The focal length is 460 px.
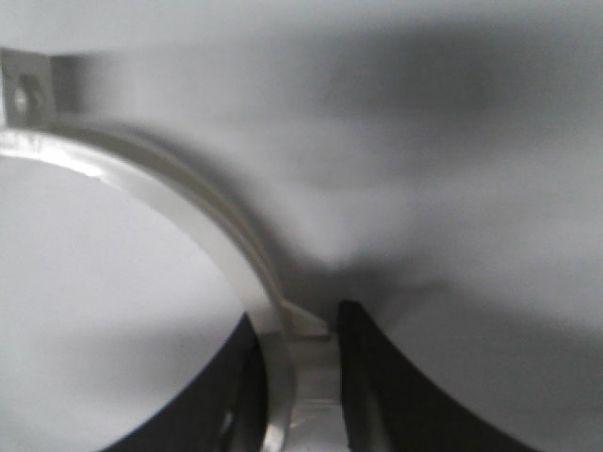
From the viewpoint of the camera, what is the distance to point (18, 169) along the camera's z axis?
0.116 meters

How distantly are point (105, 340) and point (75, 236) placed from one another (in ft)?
0.099

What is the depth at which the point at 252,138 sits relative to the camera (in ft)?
0.373

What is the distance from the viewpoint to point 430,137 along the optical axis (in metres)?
0.111

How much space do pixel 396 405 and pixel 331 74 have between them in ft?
0.241

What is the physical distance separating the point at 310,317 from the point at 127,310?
52 mm

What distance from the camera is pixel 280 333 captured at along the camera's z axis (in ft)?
0.329

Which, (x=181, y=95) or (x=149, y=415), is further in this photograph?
(x=149, y=415)

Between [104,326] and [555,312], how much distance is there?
119 mm

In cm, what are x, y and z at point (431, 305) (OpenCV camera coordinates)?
(3.4, 2.3, 12.0)

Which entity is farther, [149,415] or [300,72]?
[149,415]

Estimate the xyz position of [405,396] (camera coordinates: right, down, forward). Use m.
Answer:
(0.017, 0.029, 0.074)

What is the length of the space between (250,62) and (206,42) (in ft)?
0.036

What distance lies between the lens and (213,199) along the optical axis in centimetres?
10.8

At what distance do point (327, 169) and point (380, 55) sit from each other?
29mm

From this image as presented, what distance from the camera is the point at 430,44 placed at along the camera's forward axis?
0.107m

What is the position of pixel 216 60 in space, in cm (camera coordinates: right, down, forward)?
(-1.9, -3.7, 11.0)

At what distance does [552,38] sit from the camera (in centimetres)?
10.5

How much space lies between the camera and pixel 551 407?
0.124 m

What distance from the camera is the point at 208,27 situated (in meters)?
0.109
